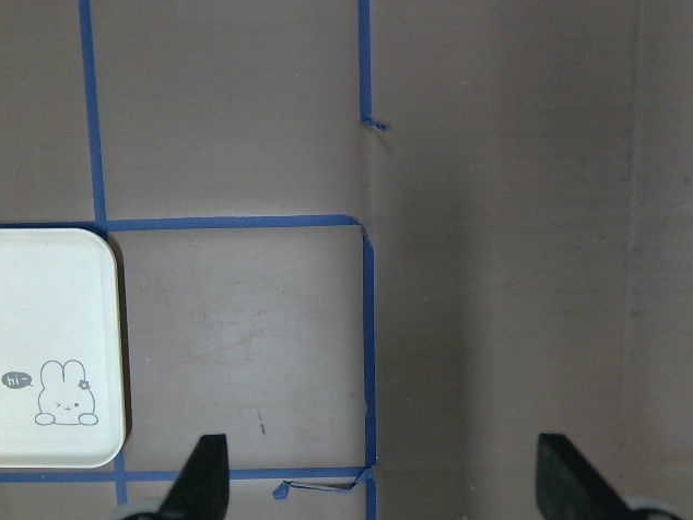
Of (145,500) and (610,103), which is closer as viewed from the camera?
(610,103)

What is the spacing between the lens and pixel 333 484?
48.6cm

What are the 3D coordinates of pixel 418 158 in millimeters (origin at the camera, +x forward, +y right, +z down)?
(456, 65, -91)

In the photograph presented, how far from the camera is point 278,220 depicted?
0.461 metres

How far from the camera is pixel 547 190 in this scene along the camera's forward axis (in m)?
0.459

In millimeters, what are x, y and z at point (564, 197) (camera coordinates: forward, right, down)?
(460, 199, -57)

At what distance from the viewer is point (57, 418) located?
0.480 m

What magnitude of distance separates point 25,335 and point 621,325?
557 millimetres

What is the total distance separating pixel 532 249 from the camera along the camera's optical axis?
46.5 cm

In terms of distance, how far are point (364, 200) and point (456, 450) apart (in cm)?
25.4

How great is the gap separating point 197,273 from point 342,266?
134 millimetres

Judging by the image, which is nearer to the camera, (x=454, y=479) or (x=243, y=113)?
(x=243, y=113)

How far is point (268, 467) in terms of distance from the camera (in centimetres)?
48.5

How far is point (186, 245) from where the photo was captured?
0.465 meters

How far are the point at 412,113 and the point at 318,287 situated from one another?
0.590 feet

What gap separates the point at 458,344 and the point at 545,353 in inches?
3.27

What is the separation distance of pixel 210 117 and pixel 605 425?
468mm

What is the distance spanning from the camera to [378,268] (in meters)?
0.466

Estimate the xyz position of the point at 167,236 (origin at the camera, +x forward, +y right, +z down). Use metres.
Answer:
(0.464, -0.164, -0.022)

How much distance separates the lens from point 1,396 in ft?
1.565
